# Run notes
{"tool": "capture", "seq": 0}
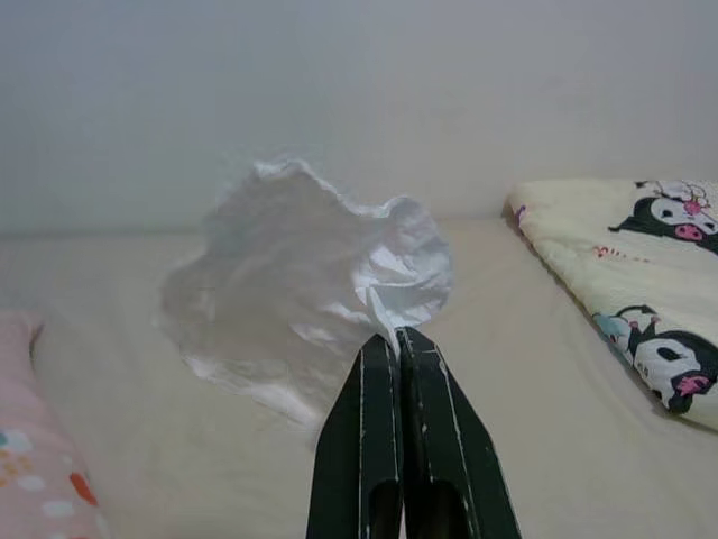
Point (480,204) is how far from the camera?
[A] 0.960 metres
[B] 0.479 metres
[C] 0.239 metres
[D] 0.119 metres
A
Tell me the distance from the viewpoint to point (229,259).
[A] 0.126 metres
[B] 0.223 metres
A
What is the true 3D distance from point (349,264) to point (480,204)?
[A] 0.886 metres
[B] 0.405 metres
A
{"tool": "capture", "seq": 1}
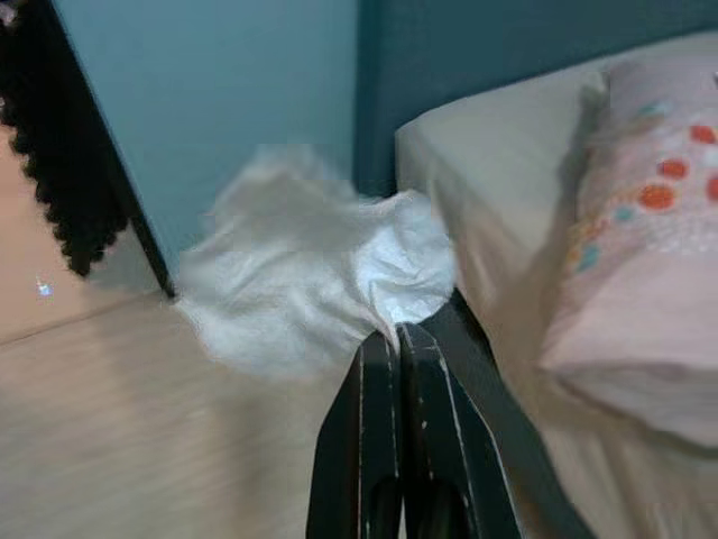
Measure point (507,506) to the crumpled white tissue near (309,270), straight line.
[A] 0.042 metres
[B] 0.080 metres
B
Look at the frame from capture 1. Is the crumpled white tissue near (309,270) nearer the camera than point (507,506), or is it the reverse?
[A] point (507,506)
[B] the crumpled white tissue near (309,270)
A
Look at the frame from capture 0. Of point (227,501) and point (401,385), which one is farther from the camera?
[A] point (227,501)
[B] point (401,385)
A
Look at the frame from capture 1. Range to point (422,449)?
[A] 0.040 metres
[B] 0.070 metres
B
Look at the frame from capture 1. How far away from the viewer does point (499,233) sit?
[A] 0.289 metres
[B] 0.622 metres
B
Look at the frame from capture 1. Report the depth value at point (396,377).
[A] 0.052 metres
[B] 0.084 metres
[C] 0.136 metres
B
